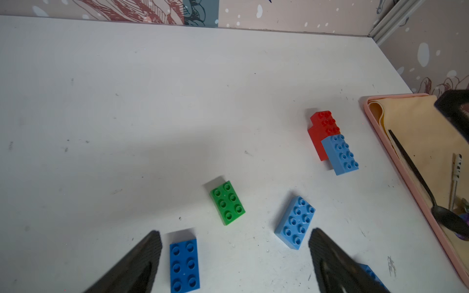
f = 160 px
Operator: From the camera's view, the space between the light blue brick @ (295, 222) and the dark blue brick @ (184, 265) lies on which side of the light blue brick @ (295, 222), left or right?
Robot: left
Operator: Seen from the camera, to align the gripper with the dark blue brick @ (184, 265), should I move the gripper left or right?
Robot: left
